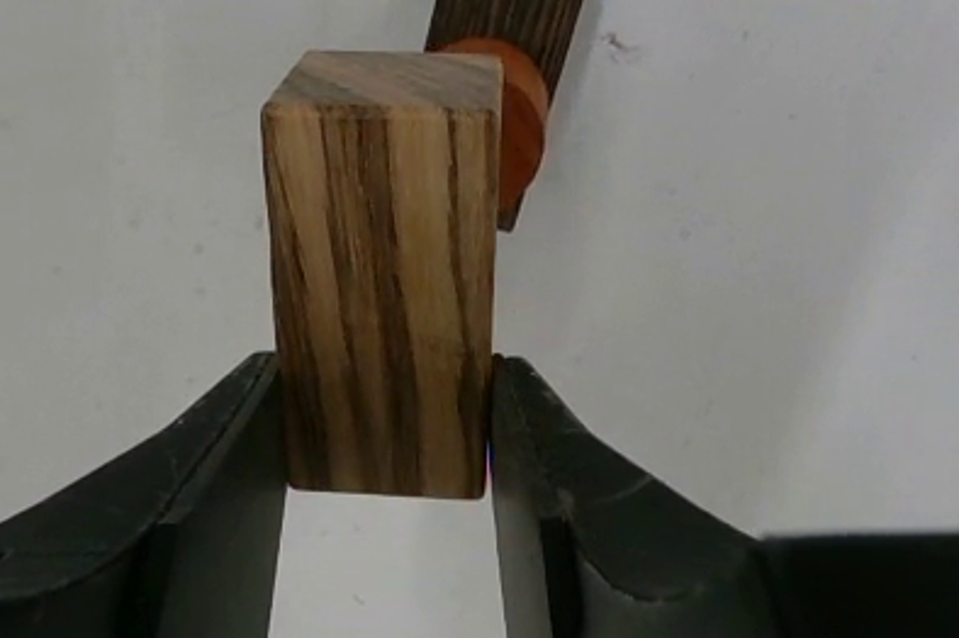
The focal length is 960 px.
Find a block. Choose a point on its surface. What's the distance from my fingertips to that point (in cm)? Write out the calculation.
Where the fingertips would meet: pixel (388, 375), depth ≈ 14.9 cm
Block: pixel (378, 137), depth ≈ 11.8 cm
Ahead = object depth - fingertip depth = 11.8 - 14.9 = -3.1 cm
Right of the fingertips ≈ 0.0 cm
Down from the fingertips ≈ -3.3 cm
Straight-line distance = √(ahead² + right² + down²) = √((-3.1)² + 0.0² + (-3.3)²) = 4.5 cm
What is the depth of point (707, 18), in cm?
21.9
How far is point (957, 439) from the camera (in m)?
0.254
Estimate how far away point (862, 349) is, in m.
0.247
